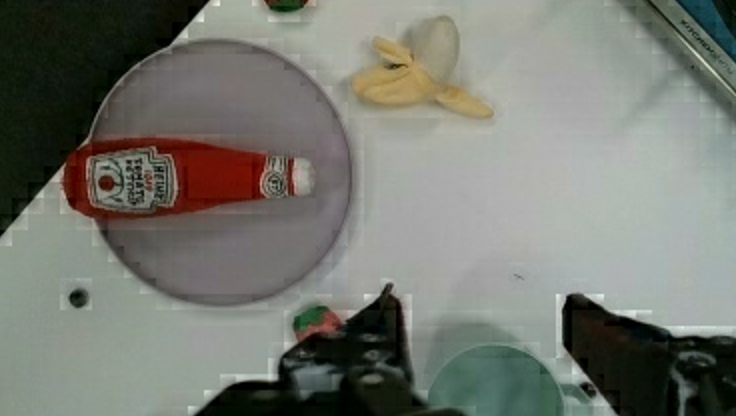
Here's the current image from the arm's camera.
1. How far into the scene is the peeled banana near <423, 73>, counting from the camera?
~57.9 cm
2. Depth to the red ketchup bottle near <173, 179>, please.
~52.7 cm
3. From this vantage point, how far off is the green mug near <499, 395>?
~59.1 cm
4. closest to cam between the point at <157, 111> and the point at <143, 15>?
the point at <157, 111>
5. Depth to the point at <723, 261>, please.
~61.3 cm
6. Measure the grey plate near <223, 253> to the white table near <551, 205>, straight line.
~32.1 cm
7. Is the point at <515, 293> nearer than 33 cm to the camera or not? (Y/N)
N
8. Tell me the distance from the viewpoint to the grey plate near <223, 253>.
~58.7 cm
